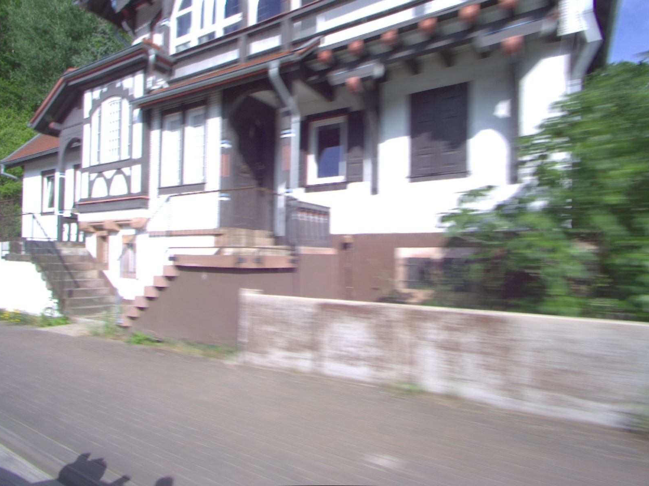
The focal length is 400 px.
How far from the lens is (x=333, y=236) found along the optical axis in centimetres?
790

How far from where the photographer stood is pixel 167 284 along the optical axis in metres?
6.66

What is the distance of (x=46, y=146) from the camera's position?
14398 mm

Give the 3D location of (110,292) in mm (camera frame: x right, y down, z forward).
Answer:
(-4989, 1118, 9290)

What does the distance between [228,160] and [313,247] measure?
2292mm

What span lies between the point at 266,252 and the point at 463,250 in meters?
3.32

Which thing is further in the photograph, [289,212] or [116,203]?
[116,203]

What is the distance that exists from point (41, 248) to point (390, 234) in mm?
8807

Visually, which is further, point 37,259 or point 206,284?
point 37,259

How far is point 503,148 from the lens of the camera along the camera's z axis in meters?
6.40

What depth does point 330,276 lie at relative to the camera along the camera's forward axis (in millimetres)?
7728

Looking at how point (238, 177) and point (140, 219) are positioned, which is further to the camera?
point (140, 219)

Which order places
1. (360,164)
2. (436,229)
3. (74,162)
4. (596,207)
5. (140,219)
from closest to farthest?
(596,207), (436,229), (360,164), (140,219), (74,162)

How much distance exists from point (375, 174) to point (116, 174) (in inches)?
230

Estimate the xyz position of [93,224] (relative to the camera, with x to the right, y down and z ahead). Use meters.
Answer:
(-5.47, -0.41, 9.49)

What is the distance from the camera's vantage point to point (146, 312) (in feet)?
22.6

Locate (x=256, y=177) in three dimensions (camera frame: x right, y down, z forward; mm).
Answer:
(-1434, -1313, 8395)

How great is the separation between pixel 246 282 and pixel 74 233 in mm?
10470

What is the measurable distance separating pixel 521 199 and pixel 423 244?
6.25 feet

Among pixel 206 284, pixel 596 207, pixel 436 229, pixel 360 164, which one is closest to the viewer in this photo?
pixel 596 207

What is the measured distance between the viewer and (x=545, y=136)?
4.58 metres

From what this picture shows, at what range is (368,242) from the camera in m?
7.49

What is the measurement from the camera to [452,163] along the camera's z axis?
677 cm
